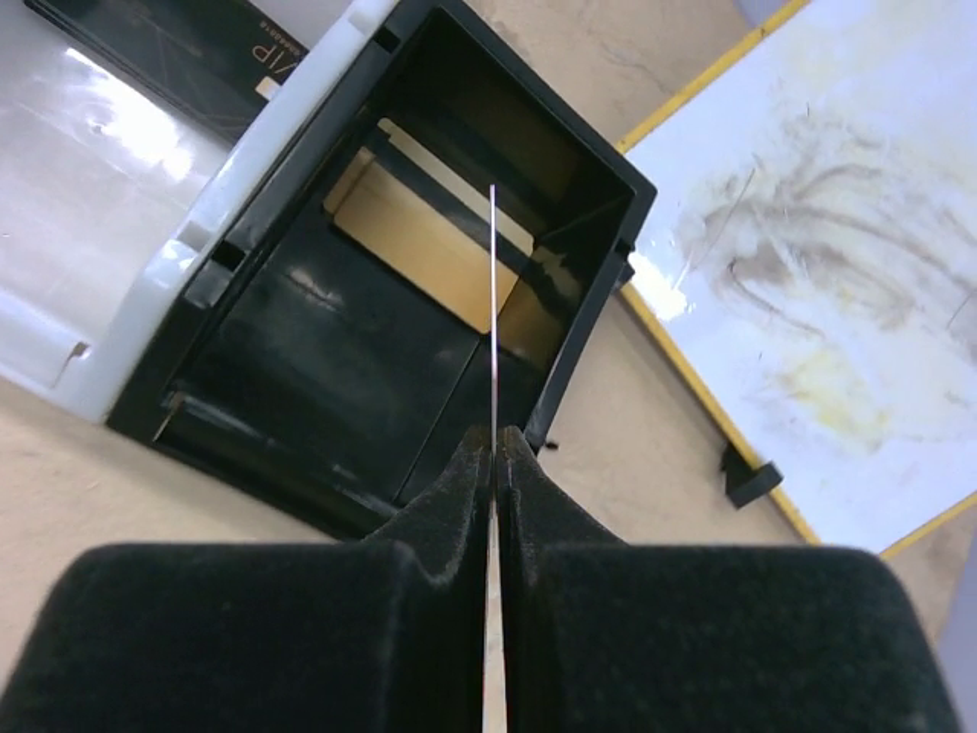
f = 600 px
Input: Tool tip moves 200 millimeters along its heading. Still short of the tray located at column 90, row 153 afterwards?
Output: no
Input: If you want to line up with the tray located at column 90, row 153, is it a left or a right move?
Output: left
